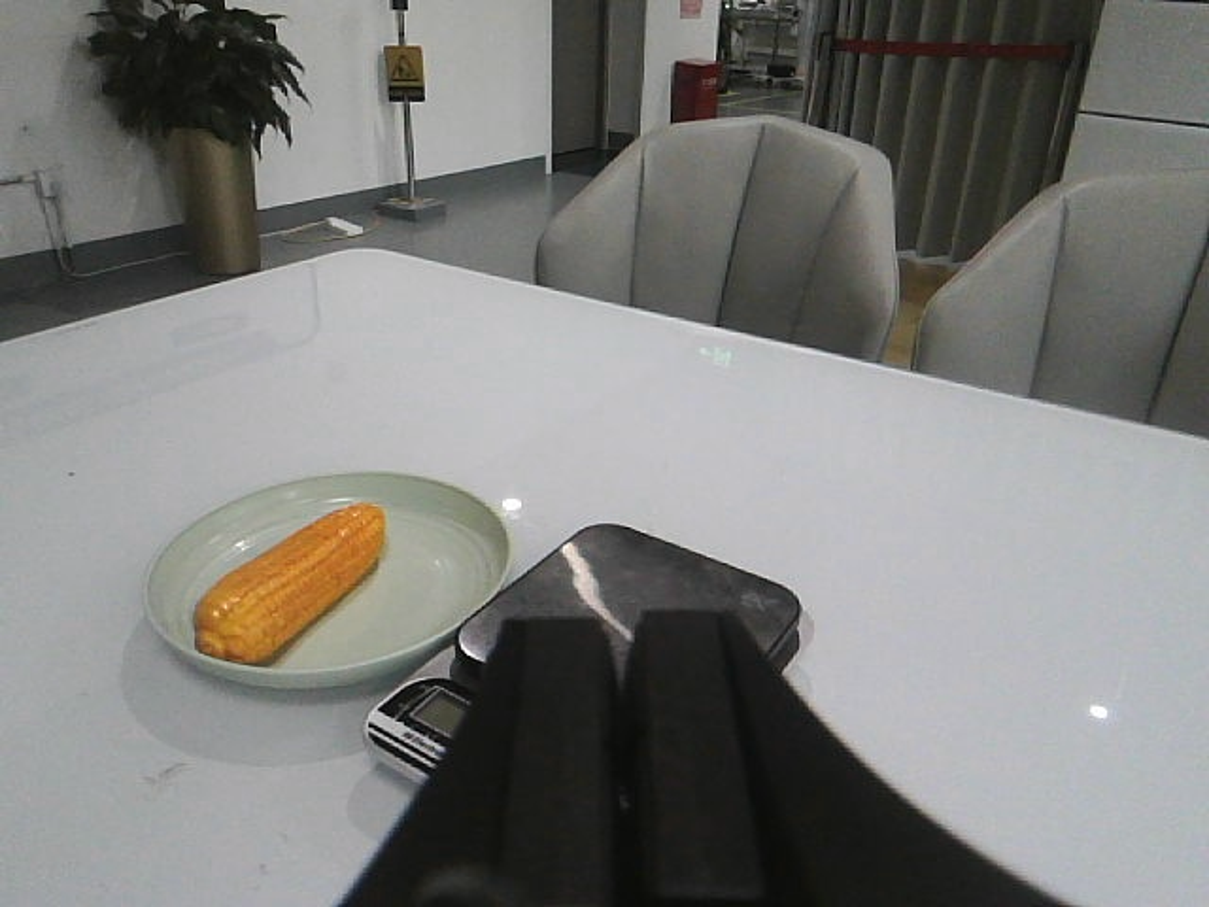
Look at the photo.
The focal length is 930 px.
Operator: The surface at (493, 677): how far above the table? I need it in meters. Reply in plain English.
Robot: Measured up from the table, the surface at (493, 677) is at 0.259 m.
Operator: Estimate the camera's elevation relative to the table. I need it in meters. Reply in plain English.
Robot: The lens's height over the table is 0.325 m.
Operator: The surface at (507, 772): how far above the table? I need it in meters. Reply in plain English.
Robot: The surface at (507, 772) is 0.262 m above the table.
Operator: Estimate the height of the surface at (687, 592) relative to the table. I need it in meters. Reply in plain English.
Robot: Relative to the table, the height of the surface at (687, 592) is 0.037 m.
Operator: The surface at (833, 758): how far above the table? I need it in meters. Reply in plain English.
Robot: Measured up from the table, the surface at (833, 758) is at 0.264 m.
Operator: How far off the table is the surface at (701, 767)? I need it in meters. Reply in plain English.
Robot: The surface at (701, 767) is 0.260 m above the table.
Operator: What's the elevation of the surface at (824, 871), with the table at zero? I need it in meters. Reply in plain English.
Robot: The surface at (824, 871) is 0.268 m above the table.
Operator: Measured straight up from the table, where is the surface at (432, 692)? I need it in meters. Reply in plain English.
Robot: Relative to the table, the height of the surface at (432, 692) is 0.023 m.
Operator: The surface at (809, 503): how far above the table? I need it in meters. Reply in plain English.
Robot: Relative to the table, the height of the surface at (809, 503) is 0.000 m.
